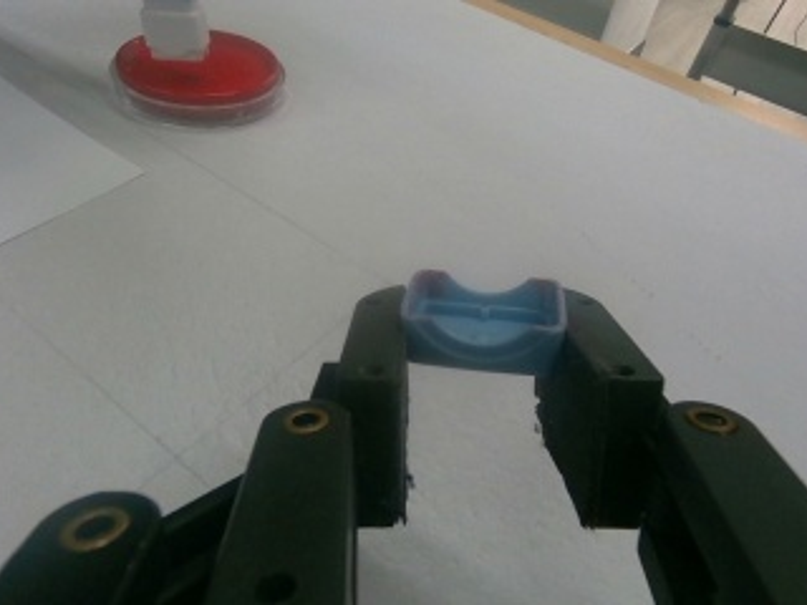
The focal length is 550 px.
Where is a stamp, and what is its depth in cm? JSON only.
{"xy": [172, 26], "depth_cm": 23.8}
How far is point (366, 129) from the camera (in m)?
0.274
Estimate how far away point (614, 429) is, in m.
0.075
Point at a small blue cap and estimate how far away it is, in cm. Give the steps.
Position in the image: (480, 323)
Edge pixels: (403, 316), (564, 330)
Size in the image = √((564 - 403)² + (330 - 316)²) = 162 px
Physical size ≈ 2.7 cm
Depth = focal length × physical size / size in the image = 550 × 2.7 / 162 = 9.2 cm
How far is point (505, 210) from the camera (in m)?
0.246
